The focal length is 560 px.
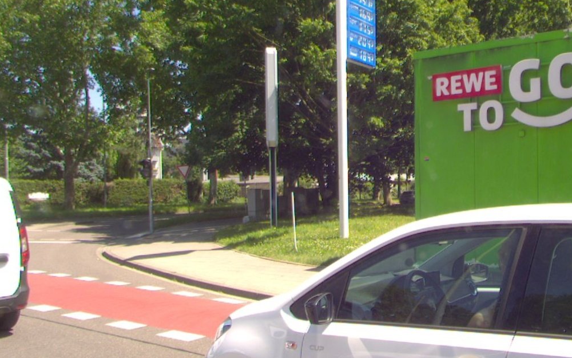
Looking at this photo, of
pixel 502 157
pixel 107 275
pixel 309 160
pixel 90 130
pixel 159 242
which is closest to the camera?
pixel 502 157

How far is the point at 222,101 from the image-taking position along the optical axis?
22.4 metres

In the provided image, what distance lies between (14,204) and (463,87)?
6.72 m

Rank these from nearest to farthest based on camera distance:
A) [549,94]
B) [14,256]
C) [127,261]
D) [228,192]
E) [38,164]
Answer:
1. [14,256]
2. [549,94]
3. [127,261]
4. [38,164]
5. [228,192]

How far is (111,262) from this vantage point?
47.3 feet

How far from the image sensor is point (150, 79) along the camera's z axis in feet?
174

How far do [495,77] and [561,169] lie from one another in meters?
1.83

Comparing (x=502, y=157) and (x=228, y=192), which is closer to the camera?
(x=502, y=157)

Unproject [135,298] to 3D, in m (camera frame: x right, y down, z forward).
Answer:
(-2.23, 1.75, 9.04)

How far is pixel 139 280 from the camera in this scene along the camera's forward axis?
10999 mm

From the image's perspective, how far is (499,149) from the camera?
353 inches

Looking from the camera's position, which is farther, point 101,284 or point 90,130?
point 90,130

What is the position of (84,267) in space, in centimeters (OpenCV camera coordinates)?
(-439, 190, 1347)

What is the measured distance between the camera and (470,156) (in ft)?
30.6

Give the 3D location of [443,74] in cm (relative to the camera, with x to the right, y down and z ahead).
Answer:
(278, -179, 967)

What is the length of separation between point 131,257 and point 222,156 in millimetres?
8917

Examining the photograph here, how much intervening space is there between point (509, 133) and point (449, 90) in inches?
51.5

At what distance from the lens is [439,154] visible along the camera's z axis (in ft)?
32.0

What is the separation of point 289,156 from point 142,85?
27615mm

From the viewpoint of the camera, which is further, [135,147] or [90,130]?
[135,147]

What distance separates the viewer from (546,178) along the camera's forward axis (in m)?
8.44

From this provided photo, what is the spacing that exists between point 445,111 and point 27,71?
139 ft

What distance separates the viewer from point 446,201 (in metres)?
9.65
